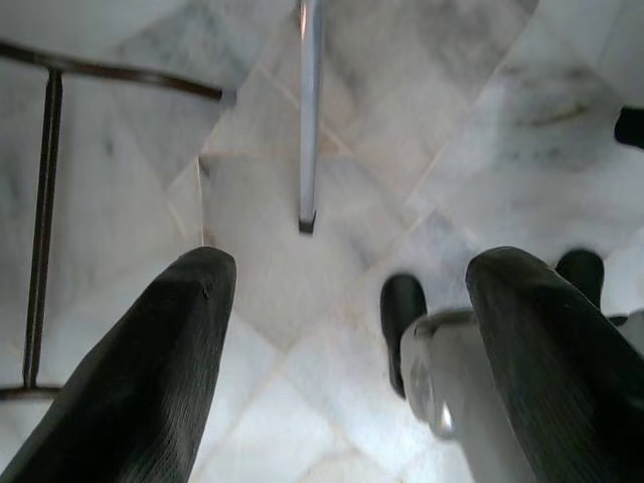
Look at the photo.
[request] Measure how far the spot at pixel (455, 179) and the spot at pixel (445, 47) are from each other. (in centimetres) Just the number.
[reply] 20.0
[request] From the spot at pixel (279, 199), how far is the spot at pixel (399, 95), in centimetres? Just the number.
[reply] 24.5
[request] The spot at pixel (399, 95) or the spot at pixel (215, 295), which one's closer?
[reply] spot at pixel (215, 295)
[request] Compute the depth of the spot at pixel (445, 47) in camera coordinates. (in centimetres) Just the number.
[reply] 62.0
